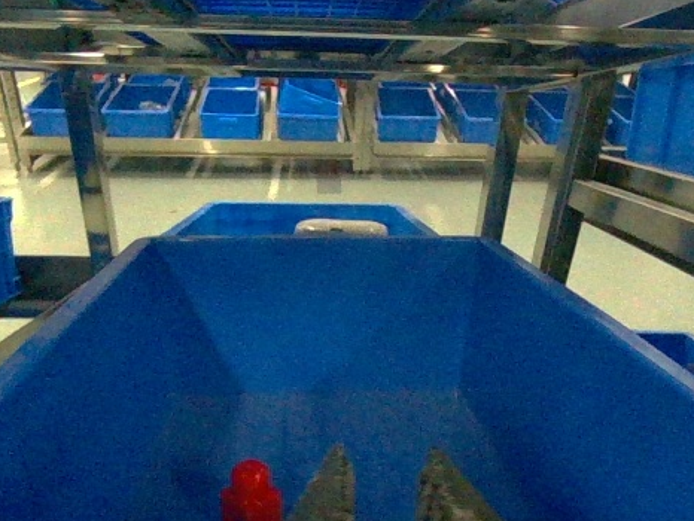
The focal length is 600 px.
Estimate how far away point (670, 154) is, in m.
0.91
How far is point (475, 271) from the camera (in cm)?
60.8
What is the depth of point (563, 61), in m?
0.66
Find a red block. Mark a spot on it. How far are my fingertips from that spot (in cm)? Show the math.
Where the fingertips would meet: at (382, 461), depth ≈ 10.1 cm
Red block: at (252, 503), depth ≈ 39.5 cm
Forward = object depth - fingertip depth = 39.5 - 10.1 = 29.4 cm
Right of the fingertips ≈ -6.0 cm
Down from the fingertips ≈ 9.5 cm
Distance = sqrt(forward^2 + right^2 + down^2) = sqrt(29.4^2 + (-6.0)^2 + 9.5^2) = 31.5 cm
